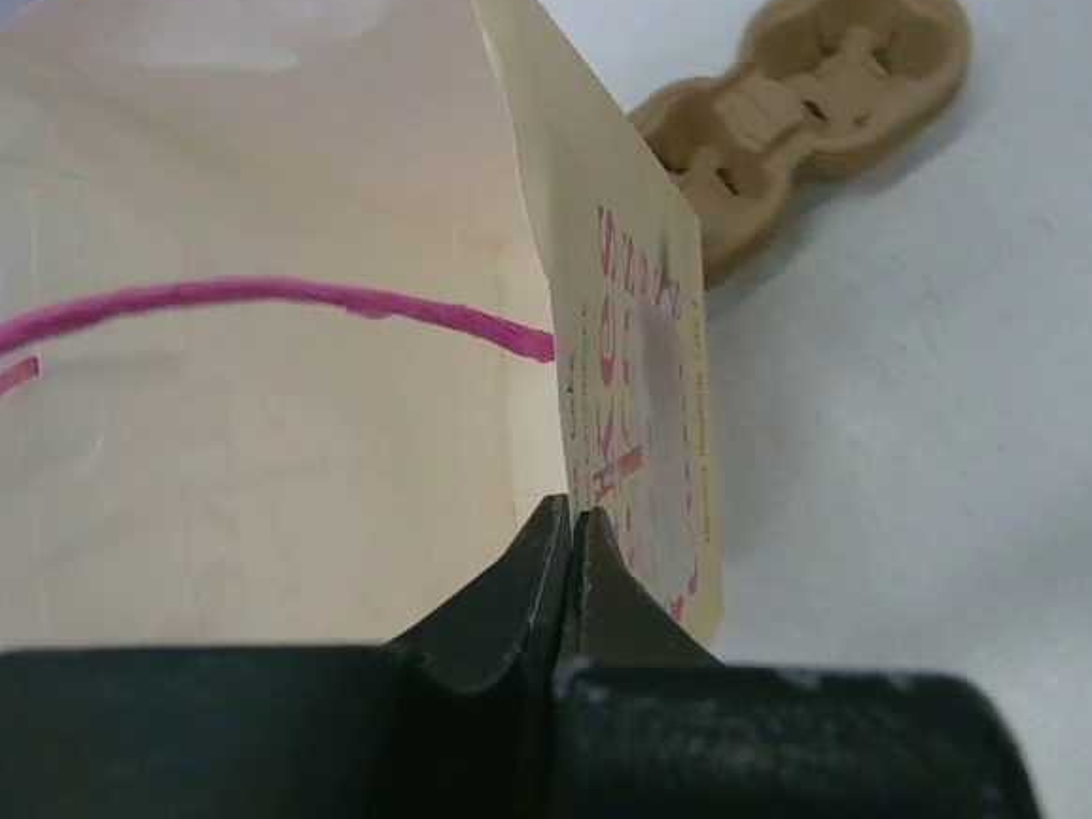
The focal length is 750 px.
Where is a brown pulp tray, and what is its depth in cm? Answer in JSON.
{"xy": [854, 57], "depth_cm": 43.0}
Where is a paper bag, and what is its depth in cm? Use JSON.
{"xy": [434, 133], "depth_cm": 19.7}
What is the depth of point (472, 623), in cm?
8.5
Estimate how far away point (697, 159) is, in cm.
45.0
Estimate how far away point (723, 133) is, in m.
0.42
